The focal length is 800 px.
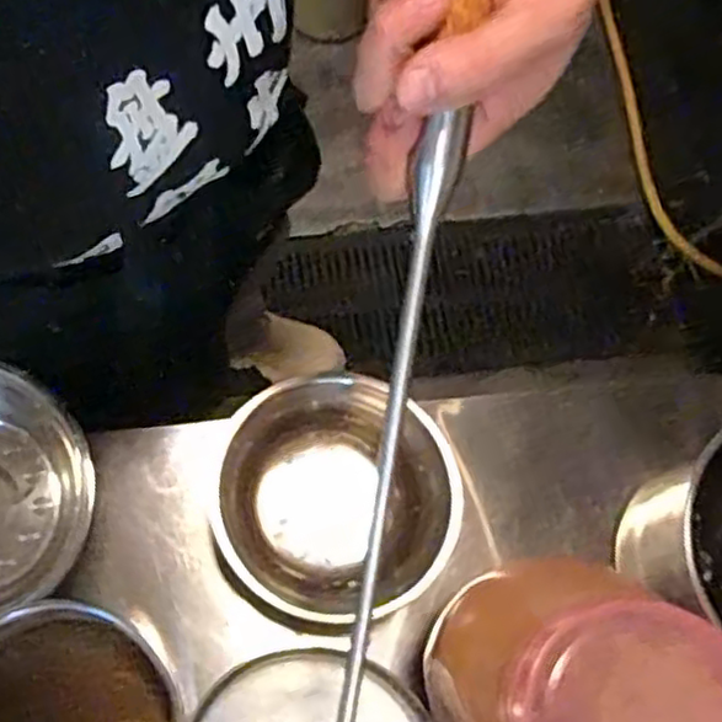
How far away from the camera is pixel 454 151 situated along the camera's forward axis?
313 millimetres

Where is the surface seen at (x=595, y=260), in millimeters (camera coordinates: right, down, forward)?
(334, -141, 1328)

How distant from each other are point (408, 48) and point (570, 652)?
0.932ft

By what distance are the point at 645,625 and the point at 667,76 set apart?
1035 mm

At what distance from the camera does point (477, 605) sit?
19.99 inches

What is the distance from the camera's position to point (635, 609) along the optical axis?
409 millimetres

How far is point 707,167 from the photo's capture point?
117.8 centimetres

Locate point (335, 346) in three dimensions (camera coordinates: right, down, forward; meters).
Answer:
(-0.051, -0.016, 1.268)

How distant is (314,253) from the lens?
4.526 ft

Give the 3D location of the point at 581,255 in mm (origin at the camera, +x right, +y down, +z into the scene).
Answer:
(315, -150, 1333)

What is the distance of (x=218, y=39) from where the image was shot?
31.8 centimetres

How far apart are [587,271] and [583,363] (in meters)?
0.154

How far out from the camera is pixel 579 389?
4.080 ft

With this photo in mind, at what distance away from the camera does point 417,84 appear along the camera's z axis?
28.5 cm

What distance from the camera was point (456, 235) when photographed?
1.371m
